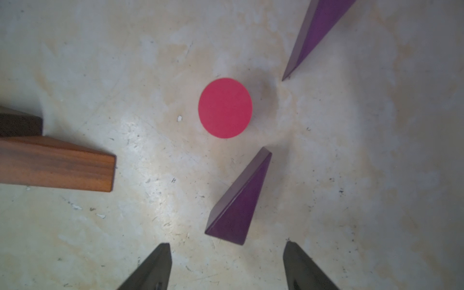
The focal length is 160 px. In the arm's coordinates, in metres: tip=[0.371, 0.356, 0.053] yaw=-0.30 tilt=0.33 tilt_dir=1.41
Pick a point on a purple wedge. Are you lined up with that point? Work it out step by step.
Purple wedge: pixel (239, 198)
Going straight down, the gripper lands at: (230, 232)
Offset right in the image ≈ 0.005 m
Offset up in the image ≈ 0.021 m
Image right, in the arm's axes = (cos(yaw), sin(yaw)) = (cos(-0.30), sin(-0.30)) = (0.955, -0.296)
Image up, in the arm's axes = (-sin(yaw), cos(yaw)) = (0.296, 0.955)
Move = offset right · image right + offset up · image up = 0.005 · (0.955, -0.296) + 0.021 · (0.296, 0.955) = (0.011, 0.019) m
New position = tip + move = (0.371, 0.356) + (0.011, 0.019) = (0.382, 0.375) m
Distance to move = √(0.011² + 0.019²) = 0.022 m
Lined up (within 0.02 m)? 0.022 ≥ 0.02, so no
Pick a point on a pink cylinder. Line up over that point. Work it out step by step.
Pink cylinder: pixel (225, 108)
Going straight down, the gripper lands at: (230, 232)
Offset right in the image ≈ -0.004 m
Offset up in the image ≈ 0.074 m
Image right, in the arm's axes = (cos(yaw), sin(yaw)) = (cos(-0.30), sin(-0.30)) = (0.955, -0.296)
Image up, in the arm's axes = (-sin(yaw), cos(yaw)) = (0.296, 0.955)
Move = offset right · image right + offset up · image up = -0.004 · (0.955, -0.296) + 0.074 · (0.296, 0.955) = (0.018, 0.072) m
New position = tip + move = (0.371, 0.356) + (0.018, 0.072) = (0.389, 0.428) m
Distance to move = √(0.018² + 0.072²) = 0.074 m
Lined up to begin with (within 0.02 m)? 0.074 ≥ 0.02, so no
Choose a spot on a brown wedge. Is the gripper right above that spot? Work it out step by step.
Brown wedge: pixel (58, 163)
Going straight down, the gripper lands at: (230, 232)
Offset right in the image ≈ -0.127 m
Offset up in the image ≈ 0.039 m
Image right, in the arm's axes = (cos(yaw), sin(yaw)) = (cos(-0.30), sin(-0.30)) = (0.955, -0.296)
Image up, in the arm's axes = (-sin(yaw), cos(yaw)) = (0.296, 0.955)
Move = offset right · image right + offset up · image up = -0.127 · (0.955, -0.296) + 0.039 · (0.296, 0.955) = (-0.110, 0.075) m
New position = tip + move = (0.371, 0.356) + (-0.110, 0.075) = (0.261, 0.431) m
Distance to move = √((-0.110)² + 0.075²) = 0.133 m
Lined up (within 0.02 m)? 0.133 ≥ 0.02, so no
